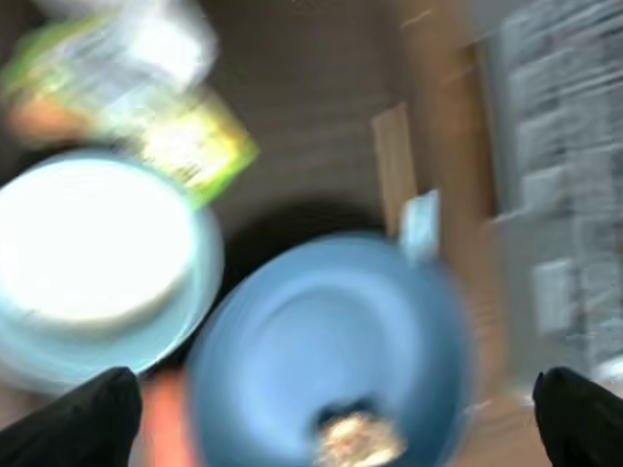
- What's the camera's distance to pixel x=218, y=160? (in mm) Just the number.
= 303
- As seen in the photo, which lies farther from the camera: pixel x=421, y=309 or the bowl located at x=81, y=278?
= pixel x=421, y=309
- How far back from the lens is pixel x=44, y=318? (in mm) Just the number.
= 278
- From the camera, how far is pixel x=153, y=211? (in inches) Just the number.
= 10.7
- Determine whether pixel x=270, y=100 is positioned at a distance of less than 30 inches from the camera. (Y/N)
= Y.
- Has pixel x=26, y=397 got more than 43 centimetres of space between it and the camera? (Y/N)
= N.
